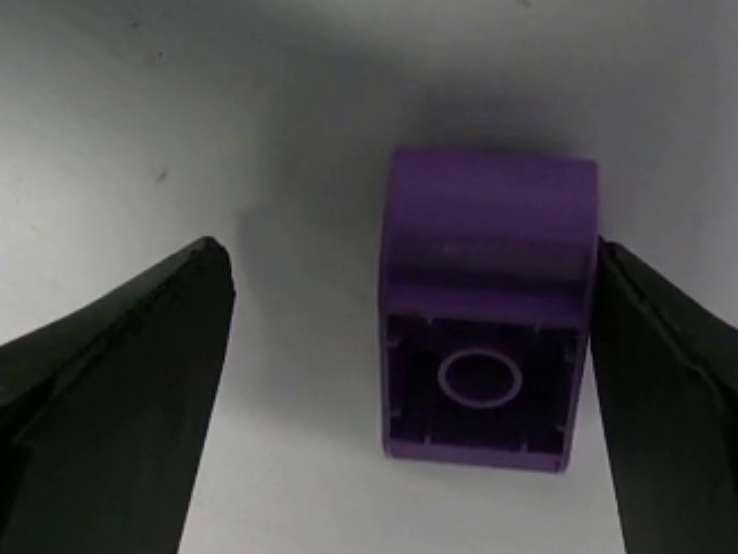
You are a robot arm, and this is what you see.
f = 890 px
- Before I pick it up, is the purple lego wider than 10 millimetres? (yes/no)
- Yes.
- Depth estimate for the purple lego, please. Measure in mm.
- 130 millimetres.
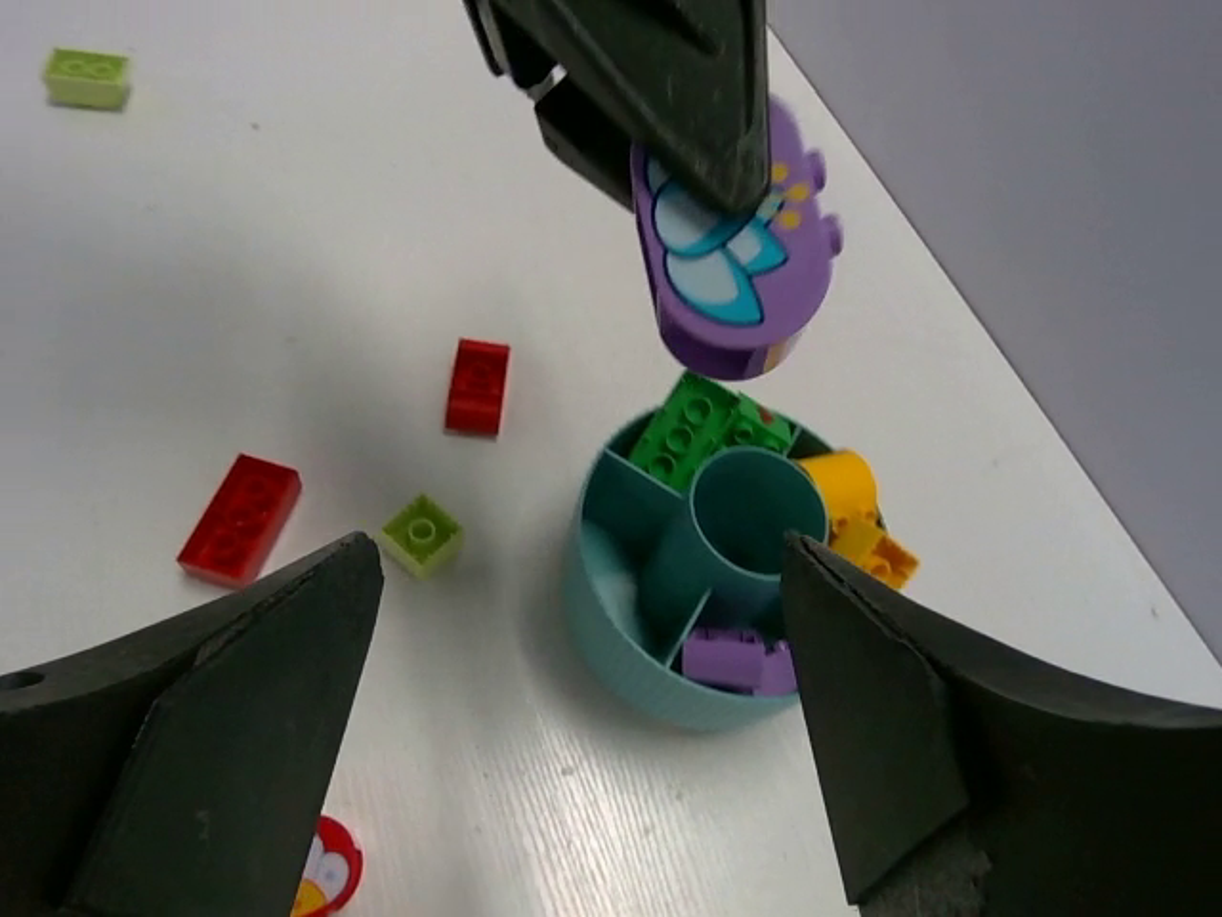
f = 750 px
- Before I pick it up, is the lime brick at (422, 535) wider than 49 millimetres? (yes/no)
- No.
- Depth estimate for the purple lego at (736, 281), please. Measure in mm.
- 166 millimetres.
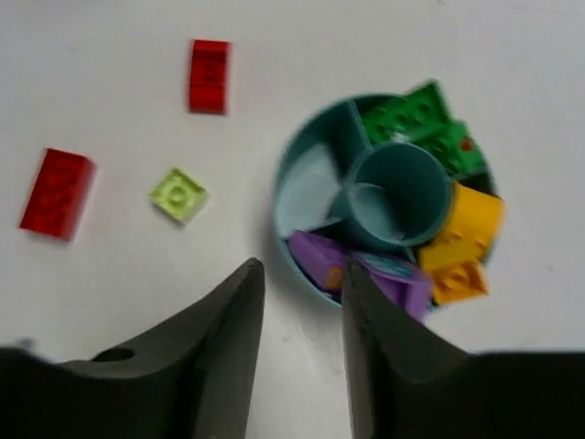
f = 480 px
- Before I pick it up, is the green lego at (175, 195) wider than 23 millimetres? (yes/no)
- Yes.
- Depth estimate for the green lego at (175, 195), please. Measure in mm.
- 366 millimetres.
